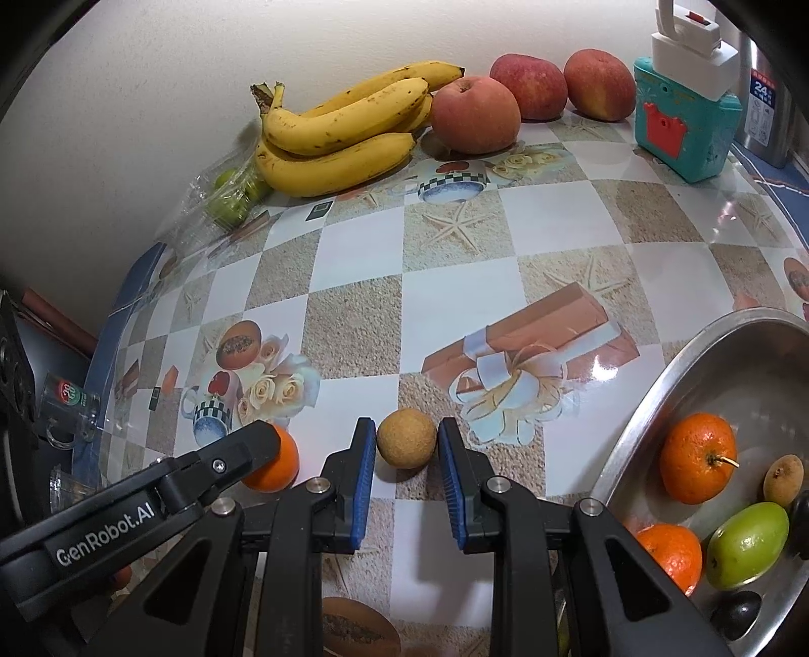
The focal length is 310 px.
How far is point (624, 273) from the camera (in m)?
0.130
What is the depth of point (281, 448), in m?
0.135
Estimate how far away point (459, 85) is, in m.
0.172
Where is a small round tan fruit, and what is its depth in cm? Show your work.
Position in the image: (406, 438)
Edge pixels: (390, 414), (426, 466)
Size in the image = sqrt((426 - 390)**2 + (466 - 414)**2) = 63 px
Physical size ~ 2.6 cm
Depth = focal length * physical size / size in the image = 310 * 2.6 / 63 = 12.8 cm
